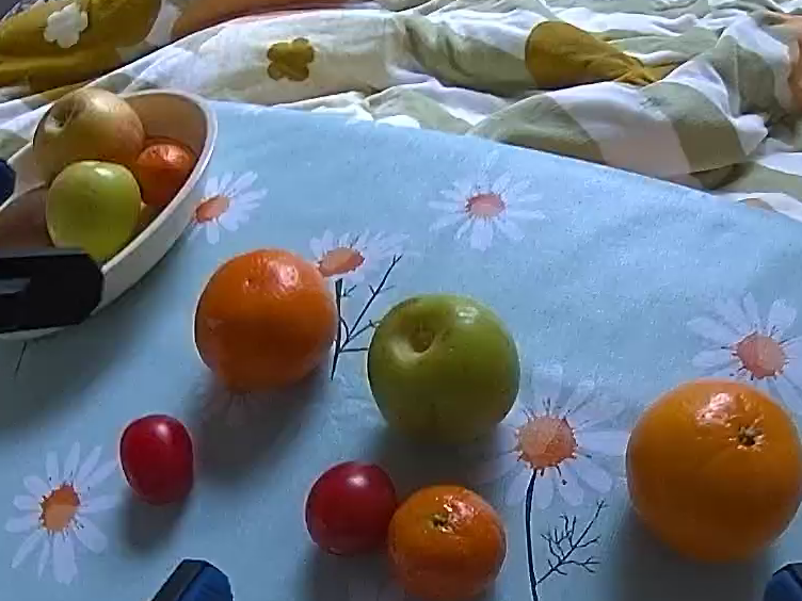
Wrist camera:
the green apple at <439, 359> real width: 0.050 metres
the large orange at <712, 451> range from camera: 0.180 metres
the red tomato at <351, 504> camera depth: 0.202 metres
